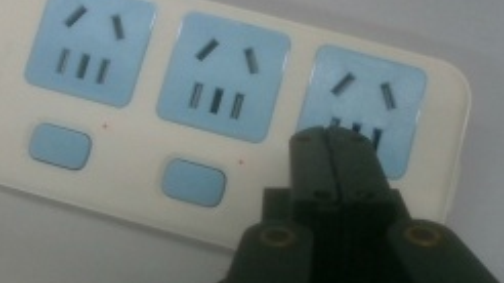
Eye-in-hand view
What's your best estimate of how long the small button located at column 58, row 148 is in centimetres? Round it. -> 2 cm
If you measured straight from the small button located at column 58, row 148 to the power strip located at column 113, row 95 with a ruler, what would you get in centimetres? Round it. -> 2 cm
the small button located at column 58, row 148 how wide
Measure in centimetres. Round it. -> 1 cm
